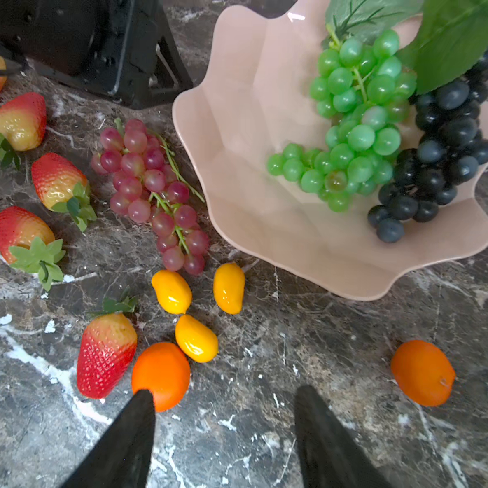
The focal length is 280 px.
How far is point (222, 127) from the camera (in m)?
0.244
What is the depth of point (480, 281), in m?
0.252
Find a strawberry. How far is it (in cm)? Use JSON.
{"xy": [29, 248], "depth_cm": 21.8}
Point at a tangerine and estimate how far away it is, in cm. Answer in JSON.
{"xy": [161, 371], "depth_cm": 19.9}
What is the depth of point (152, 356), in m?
0.204
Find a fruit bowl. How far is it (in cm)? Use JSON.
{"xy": [248, 112], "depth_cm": 25.8}
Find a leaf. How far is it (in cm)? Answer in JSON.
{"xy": [452, 40], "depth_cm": 18.4}
